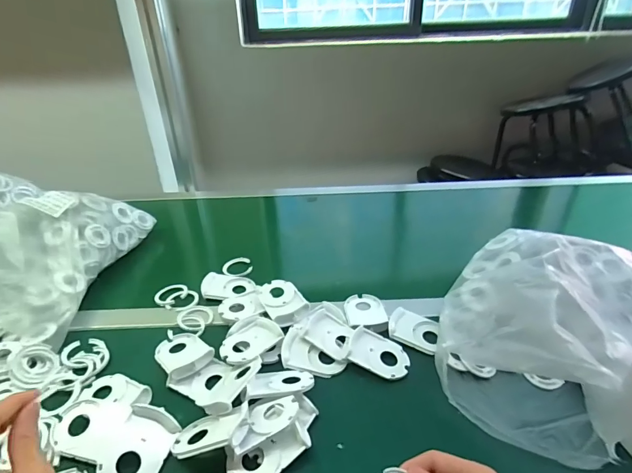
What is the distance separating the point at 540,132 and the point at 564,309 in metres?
1.782

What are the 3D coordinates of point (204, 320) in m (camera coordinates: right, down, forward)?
(-0.168, 0.127, 0.573)

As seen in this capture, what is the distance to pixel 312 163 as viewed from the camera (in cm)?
241.6

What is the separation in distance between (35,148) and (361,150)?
165.0 cm

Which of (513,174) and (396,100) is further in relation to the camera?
(396,100)

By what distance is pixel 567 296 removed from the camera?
0.431 meters

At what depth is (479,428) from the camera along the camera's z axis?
410 millimetres

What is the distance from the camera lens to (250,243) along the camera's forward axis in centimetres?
234.8

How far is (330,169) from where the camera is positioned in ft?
7.979

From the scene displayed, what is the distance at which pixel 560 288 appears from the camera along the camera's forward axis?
43.2cm

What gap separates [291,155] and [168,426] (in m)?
2.070

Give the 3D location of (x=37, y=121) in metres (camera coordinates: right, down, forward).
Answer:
(-1.135, -0.470, 1.551)

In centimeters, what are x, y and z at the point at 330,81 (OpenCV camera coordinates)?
(8.3, -88.6, 217.6)

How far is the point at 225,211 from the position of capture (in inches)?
91.19

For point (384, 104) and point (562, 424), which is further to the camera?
point (384, 104)

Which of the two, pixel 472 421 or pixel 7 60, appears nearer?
pixel 472 421

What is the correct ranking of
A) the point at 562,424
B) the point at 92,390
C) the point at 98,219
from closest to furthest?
the point at 562,424, the point at 92,390, the point at 98,219

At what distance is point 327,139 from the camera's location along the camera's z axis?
2.353m

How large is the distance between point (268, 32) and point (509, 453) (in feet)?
6.079

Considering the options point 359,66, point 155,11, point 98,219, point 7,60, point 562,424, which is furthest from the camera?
point 359,66

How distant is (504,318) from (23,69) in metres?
1.823

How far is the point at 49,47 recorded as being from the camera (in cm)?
145.5

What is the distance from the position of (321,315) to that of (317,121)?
6.317 ft
